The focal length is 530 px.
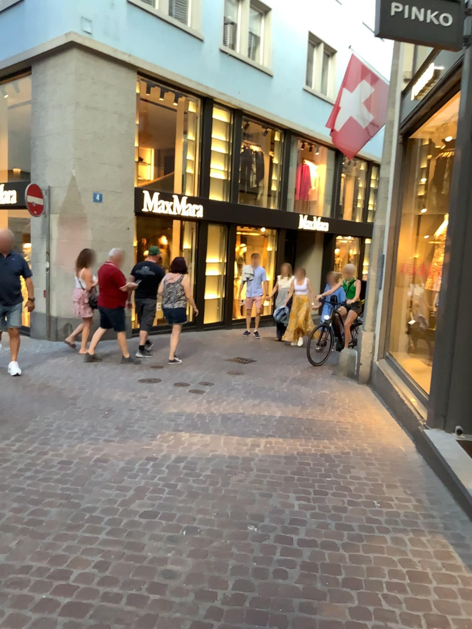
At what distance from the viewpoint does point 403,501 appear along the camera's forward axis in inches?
125

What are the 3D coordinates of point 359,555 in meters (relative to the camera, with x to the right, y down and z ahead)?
(0.59, 1.19, 2.52)

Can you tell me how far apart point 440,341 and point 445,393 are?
40 centimetres

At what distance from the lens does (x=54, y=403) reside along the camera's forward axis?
4.96 metres

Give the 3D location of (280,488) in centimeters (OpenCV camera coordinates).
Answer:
(28, 113, 329)

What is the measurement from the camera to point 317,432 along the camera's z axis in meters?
4.53

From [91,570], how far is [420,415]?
3.17 m

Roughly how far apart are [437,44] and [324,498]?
3.23m

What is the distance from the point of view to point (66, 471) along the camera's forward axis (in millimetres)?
3398

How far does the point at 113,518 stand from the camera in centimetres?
279

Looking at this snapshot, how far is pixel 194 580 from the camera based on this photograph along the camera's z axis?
227cm

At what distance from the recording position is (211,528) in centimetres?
273

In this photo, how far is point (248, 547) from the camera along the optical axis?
2.55 m

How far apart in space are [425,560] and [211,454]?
1740 millimetres

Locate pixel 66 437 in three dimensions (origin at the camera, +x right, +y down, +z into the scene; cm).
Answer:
(-130, 100, 406)

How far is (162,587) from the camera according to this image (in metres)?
2.21
